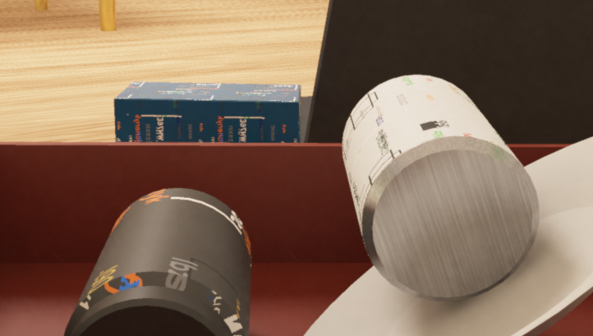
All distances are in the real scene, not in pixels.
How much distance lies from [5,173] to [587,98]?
490 millimetres

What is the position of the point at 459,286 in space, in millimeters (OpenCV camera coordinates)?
(69, 50, 379)

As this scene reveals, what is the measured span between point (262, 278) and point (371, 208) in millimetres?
164

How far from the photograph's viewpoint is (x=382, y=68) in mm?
699

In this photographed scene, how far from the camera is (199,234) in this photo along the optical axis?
386 mm

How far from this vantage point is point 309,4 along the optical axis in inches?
82.38

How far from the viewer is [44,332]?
44.7 centimetres

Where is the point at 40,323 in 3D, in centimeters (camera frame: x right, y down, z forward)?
(-12.9, 7.8, 45.7)

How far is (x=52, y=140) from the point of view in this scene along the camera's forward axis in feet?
2.729

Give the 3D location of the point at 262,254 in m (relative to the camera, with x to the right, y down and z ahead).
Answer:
(-0.020, 0.051, 0.538)

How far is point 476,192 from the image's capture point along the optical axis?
365mm

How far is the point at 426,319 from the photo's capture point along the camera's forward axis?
402 mm

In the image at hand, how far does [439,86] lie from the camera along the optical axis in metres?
0.438

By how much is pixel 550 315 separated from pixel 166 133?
16.27 inches

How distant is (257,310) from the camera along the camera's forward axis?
0.474 metres

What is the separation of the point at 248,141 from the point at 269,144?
0.431 feet

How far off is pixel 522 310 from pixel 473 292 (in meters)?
0.040
